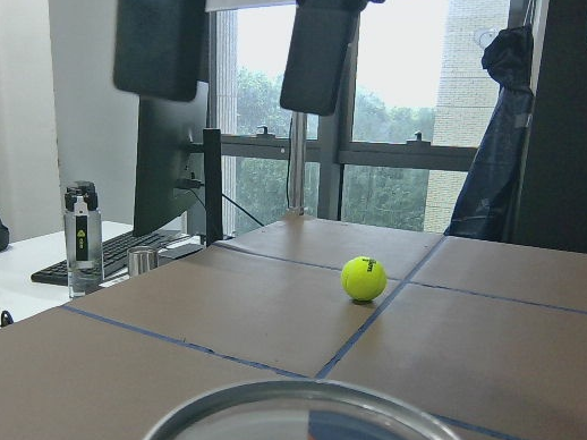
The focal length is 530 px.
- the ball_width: 65 mm.
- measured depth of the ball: 776 mm.
